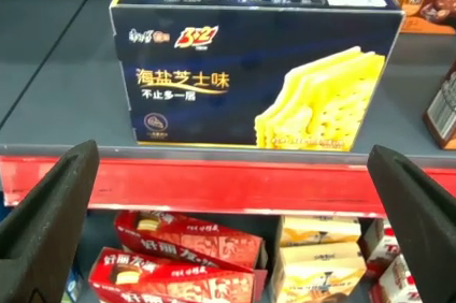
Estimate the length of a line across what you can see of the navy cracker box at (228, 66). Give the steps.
Physical size ≈ 15.1 cm
Edge pixels: (121, 63), (381, 71)
Apparent size = √((381 − 121)² + (71 − 63)²) = 260 px
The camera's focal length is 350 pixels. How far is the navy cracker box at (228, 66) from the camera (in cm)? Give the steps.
Distance = focal length × physical size / apparent size = 350 × 15.1 / 260 = 20.3 cm
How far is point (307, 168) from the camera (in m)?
0.24
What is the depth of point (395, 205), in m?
0.10
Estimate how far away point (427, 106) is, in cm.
28.2
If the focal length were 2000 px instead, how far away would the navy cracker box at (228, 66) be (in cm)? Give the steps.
Distance = focal length × physical size / apparent size = 2000 × 15.1 / 260 = 116.2 cm
